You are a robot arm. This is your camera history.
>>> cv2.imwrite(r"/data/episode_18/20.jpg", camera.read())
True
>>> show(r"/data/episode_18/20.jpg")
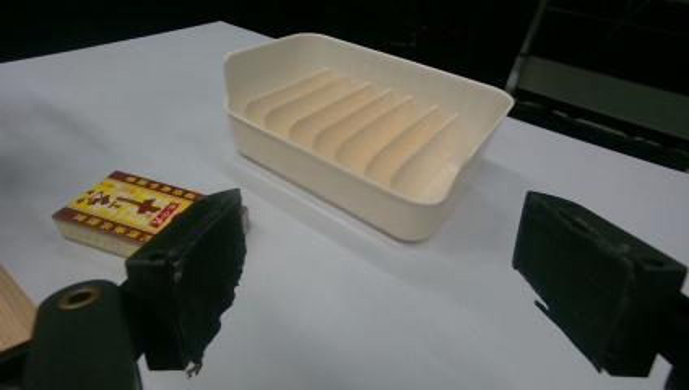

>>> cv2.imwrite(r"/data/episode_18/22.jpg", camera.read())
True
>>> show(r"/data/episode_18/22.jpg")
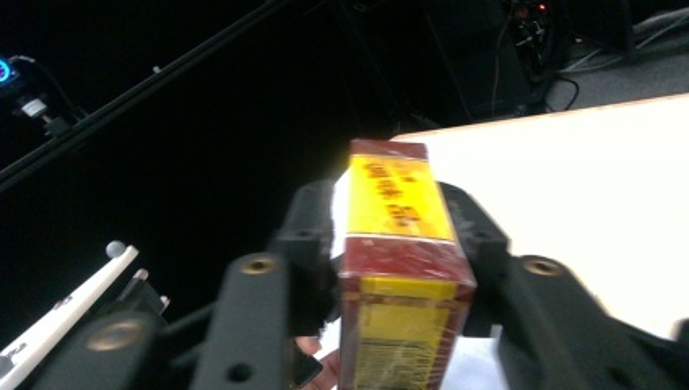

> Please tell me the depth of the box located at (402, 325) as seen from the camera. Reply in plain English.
Around 7.0 cm.
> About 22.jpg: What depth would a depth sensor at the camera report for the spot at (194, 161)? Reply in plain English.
111.7 cm or so.
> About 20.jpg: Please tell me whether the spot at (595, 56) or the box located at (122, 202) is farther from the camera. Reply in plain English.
That would be the spot at (595, 56).
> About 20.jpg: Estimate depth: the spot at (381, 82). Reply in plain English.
Maybe 36.2 cm.
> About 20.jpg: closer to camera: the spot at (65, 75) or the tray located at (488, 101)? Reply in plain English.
Looks like the tray located at (488, 101).
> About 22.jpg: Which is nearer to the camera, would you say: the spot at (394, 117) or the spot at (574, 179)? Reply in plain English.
I'd say the spot at (574, 179).
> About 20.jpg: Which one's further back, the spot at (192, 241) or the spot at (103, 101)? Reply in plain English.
The spot at (103, 101), I'd say.
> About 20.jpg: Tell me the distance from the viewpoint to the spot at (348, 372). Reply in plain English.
Estimated at 20.1 cm.
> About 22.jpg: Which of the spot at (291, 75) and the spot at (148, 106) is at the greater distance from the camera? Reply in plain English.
The spot at (291, 75), by depth.
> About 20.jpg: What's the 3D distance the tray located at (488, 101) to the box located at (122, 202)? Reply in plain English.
Estimated: 30.8 cm.
